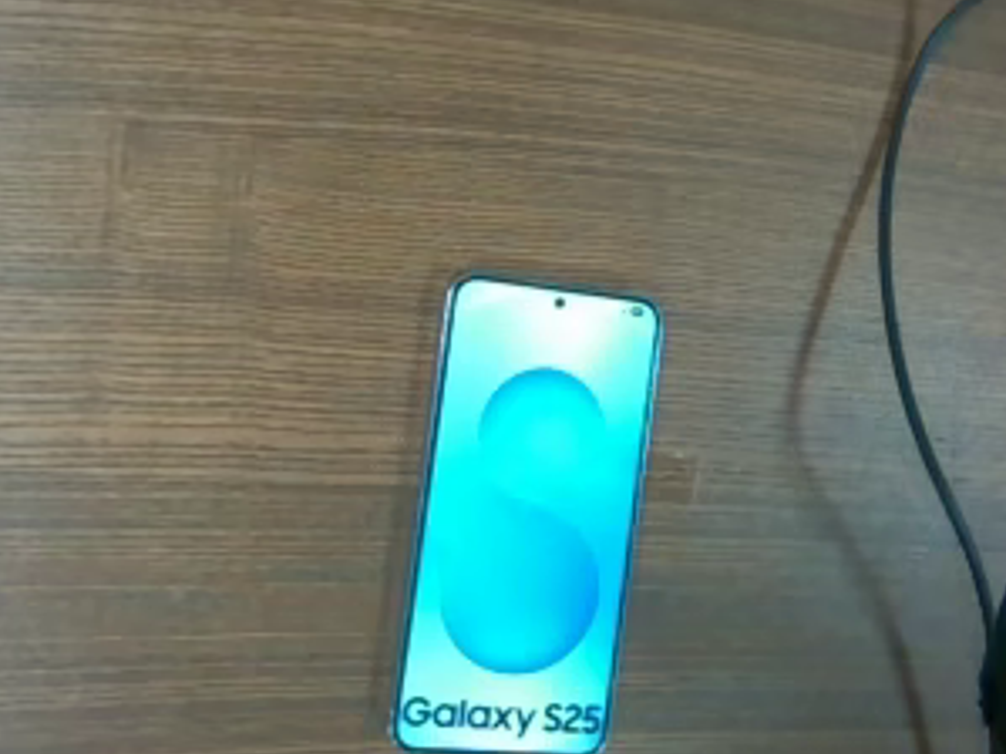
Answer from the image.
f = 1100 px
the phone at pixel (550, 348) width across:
0.067 meters
